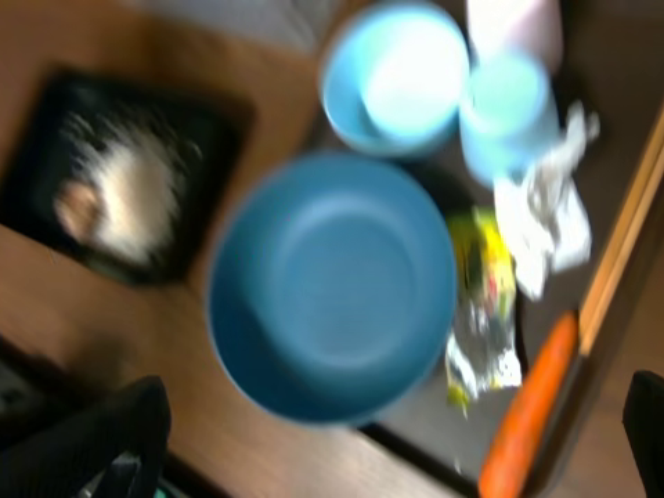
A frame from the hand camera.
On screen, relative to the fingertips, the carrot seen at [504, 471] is lower.
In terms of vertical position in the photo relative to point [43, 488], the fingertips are further up.
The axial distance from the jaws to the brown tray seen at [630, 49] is 30.1 cm.
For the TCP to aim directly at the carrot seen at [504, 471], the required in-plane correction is 6.8 cm right and 17.7 cm down.
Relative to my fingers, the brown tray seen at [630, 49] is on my right.
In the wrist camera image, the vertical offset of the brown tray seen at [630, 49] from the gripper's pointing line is 6.8 cm up.
